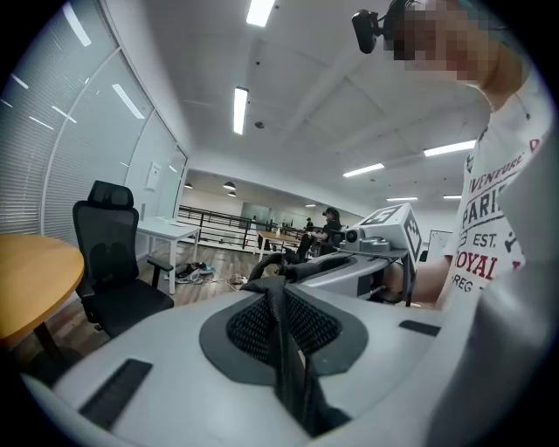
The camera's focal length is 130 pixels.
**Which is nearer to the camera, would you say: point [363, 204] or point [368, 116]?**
point [368, 116]

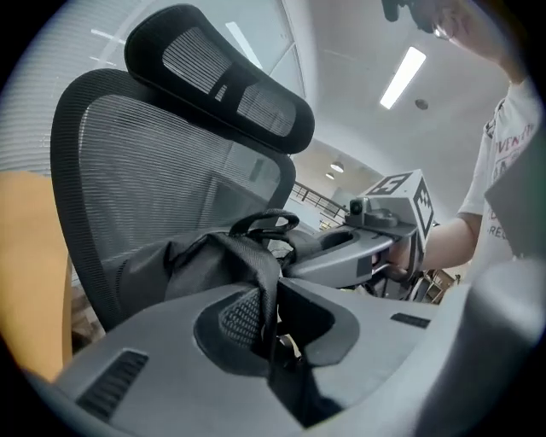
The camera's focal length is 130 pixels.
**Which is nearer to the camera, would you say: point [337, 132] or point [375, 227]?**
point [375, 227]

